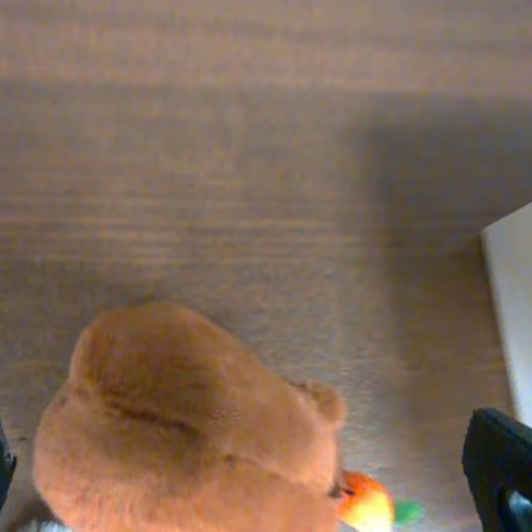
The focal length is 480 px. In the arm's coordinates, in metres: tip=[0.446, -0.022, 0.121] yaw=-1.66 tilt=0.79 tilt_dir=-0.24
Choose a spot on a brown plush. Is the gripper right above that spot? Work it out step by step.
Brown plush: pixel (186, 442)
Going straight down, the gripper lands at: (217, 434)
Gap right in the picture ~ -0.008 m
Gap up in the picture ~ -0.003 m
Picture right, in the arm's axes = (cos(yaw), sin(yaw)) = (cos(-1.66), sin(-1.66)) = (-0.089, -0.996)
Picture up, in the arm's axes = (-sin(yaw), cos(yaw)) = (0.996, -0.089)
Move = gap right * picture right + gap up * picture up = -0.008 * (-0.089, -0.996) + (-0.003) * (0.996, -0.089) = (-0.002, 0.008) m
Goal = tip + move = (0.446, -0.022) + (-0.002, 0.008) = (0.444, -0.014) m
Distance to move = sqrt((-0.002)**2 + 0.008**2) = 0.008 m
Lined up (within 0.02 m)? 0.008 < 0.02, so yes
